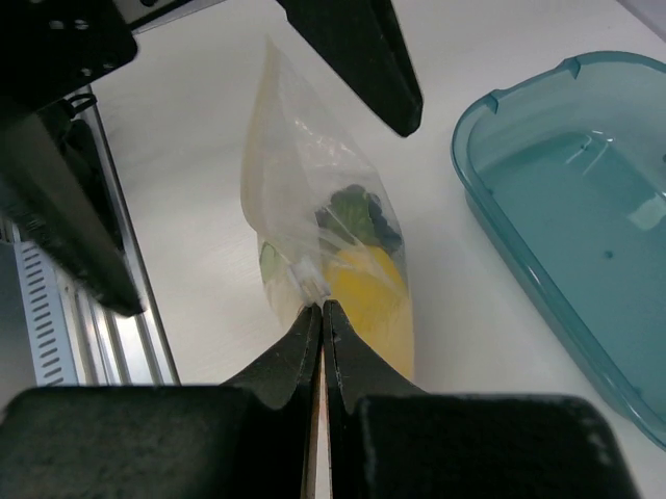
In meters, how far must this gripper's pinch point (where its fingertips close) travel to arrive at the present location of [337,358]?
0.058

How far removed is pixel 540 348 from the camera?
38.5cm

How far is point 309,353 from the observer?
0.095 m

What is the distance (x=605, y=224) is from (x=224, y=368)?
423mm

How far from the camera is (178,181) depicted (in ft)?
1.594

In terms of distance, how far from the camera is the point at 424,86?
1.699ft

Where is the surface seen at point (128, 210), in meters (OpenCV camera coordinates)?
(-0.241, -0.050, 0.477)

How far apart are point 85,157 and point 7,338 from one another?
22.1 cm

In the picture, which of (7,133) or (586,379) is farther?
(586,379)

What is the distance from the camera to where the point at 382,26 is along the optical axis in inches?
3.70

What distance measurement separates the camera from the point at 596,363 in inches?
11.88

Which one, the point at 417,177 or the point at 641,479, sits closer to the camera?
the point at 641,479

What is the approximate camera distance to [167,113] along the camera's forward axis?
0.529 metres

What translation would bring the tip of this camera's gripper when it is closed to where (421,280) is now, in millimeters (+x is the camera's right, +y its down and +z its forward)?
(95, 8, 270)

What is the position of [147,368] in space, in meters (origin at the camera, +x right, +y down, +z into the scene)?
(-0.184, 0.115, 0.401)

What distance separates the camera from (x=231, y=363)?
39.9cm

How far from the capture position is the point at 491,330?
0.395 meters

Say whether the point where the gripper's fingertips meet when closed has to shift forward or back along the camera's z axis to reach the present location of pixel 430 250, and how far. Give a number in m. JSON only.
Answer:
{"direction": "forward", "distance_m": 0.282}

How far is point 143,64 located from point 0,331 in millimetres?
385

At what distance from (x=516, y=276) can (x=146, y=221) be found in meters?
0.408

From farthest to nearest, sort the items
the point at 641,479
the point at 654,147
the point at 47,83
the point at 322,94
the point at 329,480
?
the point at 322,94
the point at 654,147
the point at 641,479
the point at 47,83
the point at 329,480

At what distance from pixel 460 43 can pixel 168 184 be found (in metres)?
0.423

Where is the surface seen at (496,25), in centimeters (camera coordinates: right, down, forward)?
(22.4, -31.1, 55.1)

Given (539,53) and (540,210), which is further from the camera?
(539,53)

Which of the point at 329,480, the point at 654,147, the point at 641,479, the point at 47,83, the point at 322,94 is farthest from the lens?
the point at 322,94

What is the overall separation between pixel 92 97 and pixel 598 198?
626mm

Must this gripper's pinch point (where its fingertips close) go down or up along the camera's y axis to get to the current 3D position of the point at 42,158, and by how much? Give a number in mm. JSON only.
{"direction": "up", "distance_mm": 40}
